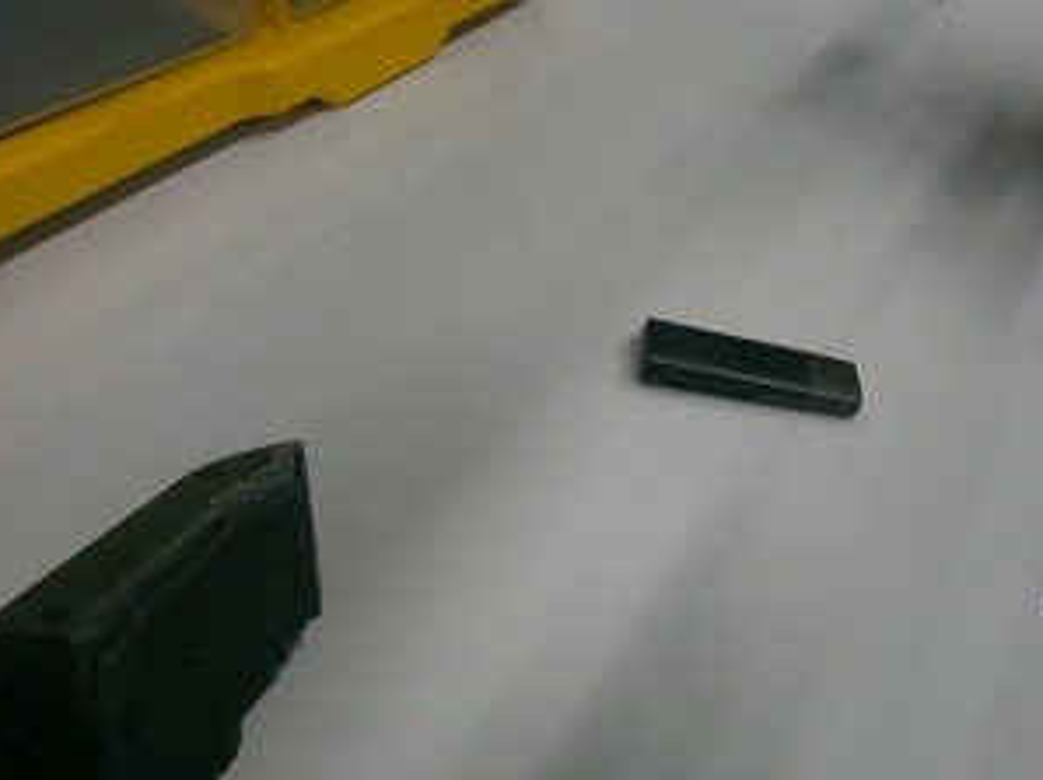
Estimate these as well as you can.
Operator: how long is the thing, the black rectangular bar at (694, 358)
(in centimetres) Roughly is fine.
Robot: 6 centimetres
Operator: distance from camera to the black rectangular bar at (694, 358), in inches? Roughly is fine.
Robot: 8 inches
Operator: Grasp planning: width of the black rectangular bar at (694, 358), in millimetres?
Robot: 17 millimetres
